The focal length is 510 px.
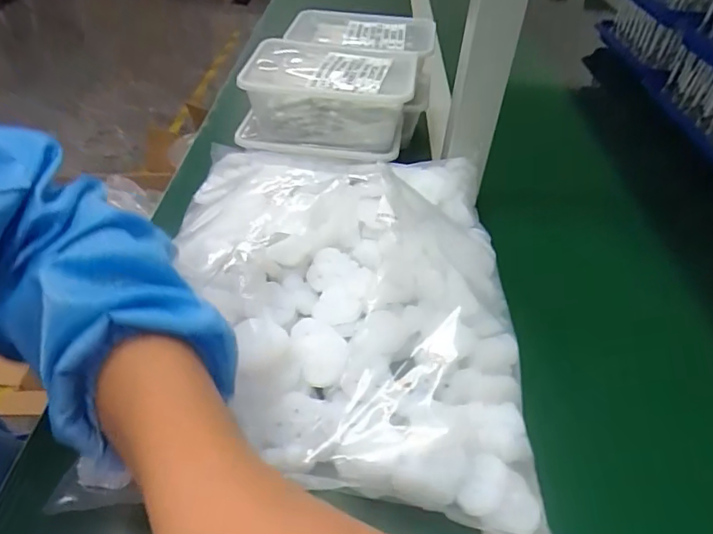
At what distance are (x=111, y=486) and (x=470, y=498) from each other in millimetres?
216

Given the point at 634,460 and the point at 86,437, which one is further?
the point at 634,460

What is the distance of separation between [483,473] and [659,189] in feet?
1.932

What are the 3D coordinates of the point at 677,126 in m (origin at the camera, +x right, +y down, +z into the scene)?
(0.441, -0.194, 0.733)

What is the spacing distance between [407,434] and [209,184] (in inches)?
11.45

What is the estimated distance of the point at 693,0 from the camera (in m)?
0.773

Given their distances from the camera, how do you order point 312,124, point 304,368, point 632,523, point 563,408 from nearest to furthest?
point 304,368 < point 312,124 < point 632,523 < point 563,408

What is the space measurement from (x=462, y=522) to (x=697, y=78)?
0.705m

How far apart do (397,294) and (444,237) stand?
0.063 metres

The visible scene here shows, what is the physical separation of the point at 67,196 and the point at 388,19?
45.9 centimetres

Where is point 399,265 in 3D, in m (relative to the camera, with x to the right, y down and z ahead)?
(0.034, -0.001, 0.421)

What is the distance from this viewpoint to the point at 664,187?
0.726 meters

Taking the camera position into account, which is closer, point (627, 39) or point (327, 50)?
point (327, 50)

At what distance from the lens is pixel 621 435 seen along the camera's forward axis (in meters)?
0.727

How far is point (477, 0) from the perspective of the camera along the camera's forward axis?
438mm

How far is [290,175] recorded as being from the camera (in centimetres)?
44.1

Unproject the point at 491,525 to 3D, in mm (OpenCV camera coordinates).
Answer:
(76, 148, 297)

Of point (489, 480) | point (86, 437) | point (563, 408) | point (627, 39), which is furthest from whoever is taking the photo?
point (627, 39)

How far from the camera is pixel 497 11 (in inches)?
17.10

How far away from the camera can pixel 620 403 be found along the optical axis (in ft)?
2.432

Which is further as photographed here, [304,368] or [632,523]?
[632,523]

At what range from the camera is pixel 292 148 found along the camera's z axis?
1.635ft

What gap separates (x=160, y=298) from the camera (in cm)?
24.7
